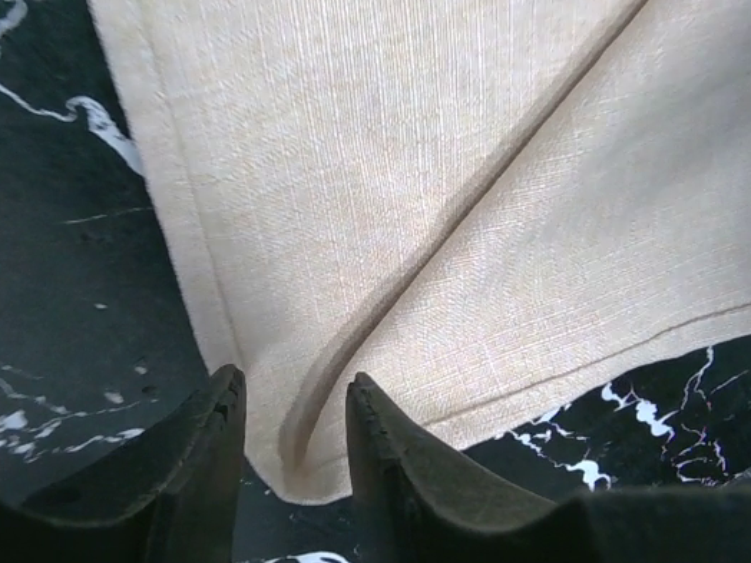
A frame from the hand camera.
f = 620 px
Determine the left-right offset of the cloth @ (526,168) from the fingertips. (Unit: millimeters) 61 millimeters right
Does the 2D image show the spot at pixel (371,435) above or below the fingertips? below
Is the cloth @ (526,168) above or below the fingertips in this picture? above
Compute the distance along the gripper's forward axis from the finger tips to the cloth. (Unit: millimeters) about 49 millimeters
